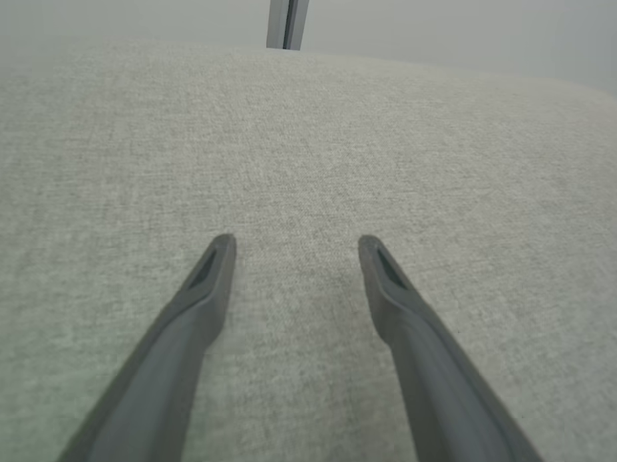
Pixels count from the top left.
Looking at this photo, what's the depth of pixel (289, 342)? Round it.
approximately 0.10 m
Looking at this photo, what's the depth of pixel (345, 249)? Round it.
approximately 0.12 m
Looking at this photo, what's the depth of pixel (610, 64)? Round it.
approximately 0.74 m
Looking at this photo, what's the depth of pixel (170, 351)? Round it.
approximately 0.07 m
